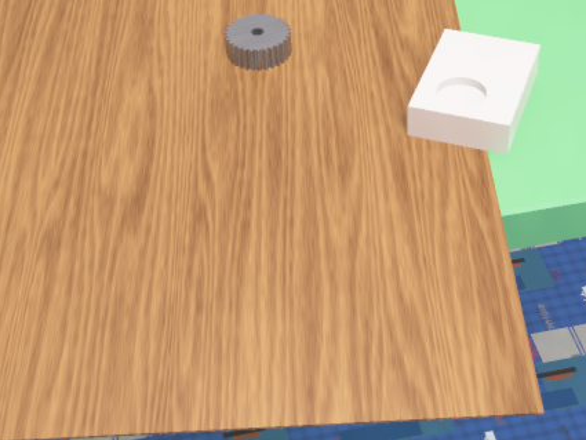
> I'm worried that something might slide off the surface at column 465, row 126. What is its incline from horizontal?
90 degrees.
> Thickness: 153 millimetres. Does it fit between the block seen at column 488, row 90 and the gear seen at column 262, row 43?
No.
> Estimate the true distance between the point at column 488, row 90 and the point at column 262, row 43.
135 millimetres.
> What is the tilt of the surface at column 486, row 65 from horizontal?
0 degrees.
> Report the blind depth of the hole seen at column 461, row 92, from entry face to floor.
5 millimetres.
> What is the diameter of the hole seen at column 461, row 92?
27 millimetres.
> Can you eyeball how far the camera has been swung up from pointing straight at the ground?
47 degrees.
